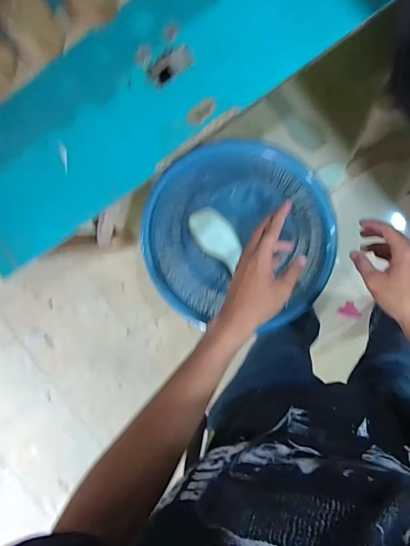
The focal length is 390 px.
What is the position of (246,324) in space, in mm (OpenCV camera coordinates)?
(55, 61, 474)

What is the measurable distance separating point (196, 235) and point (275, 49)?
44.5 cm

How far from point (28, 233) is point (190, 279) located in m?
0.353

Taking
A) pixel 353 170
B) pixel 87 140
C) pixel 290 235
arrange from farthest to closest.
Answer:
pixel 353 170, pixel 290 235, pixel 87 140

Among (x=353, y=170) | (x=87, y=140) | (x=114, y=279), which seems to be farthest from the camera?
(x=114, y=279)

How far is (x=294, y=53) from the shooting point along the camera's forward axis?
0.714 metres

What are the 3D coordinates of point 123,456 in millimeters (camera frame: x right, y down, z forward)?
(-75, 182, 422)

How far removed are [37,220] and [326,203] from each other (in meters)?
0.610

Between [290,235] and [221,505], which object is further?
[290,235]

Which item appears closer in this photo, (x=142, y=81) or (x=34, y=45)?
(x=34, y=45)

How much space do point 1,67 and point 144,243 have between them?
0.379 metres

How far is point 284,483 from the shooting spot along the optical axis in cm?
32.2

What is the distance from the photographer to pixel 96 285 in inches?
61.54

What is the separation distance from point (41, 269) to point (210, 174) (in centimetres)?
99.2

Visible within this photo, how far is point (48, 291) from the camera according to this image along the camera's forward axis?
167.0cm

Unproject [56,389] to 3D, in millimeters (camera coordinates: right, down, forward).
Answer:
(-594, 477, 1801)

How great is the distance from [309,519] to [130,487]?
19.4 cm

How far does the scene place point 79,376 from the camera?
176.7cm

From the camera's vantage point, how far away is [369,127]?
3.884 ft

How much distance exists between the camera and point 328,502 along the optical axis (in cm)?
29.8

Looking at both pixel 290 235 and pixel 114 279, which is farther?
pixel 114 279

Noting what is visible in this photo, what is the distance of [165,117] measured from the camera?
31.16 inches

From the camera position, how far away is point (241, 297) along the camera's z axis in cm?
47.9
